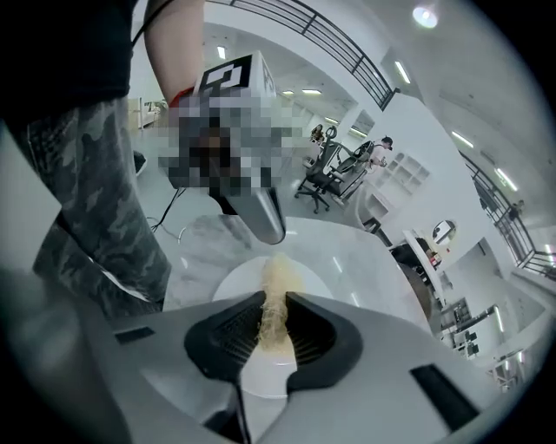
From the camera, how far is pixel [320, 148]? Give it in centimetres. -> The depth is 205.8 centimetres.
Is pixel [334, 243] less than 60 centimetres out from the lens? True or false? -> True.
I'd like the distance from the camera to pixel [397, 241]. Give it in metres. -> It's roughly 2.236 metres from the lens.
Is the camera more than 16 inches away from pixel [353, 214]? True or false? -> True.
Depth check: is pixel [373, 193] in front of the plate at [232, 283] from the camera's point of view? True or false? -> False.
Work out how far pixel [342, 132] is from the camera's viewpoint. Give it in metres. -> Roughly 2.840 metres from the viewpoint.
